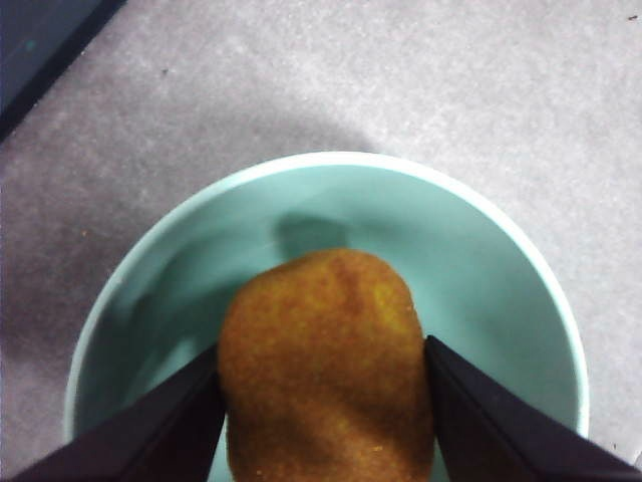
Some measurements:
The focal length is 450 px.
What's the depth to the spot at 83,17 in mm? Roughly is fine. 147 mm
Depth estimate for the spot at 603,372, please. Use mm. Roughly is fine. 175 mm
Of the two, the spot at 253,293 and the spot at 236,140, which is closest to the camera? The spot at 253,293
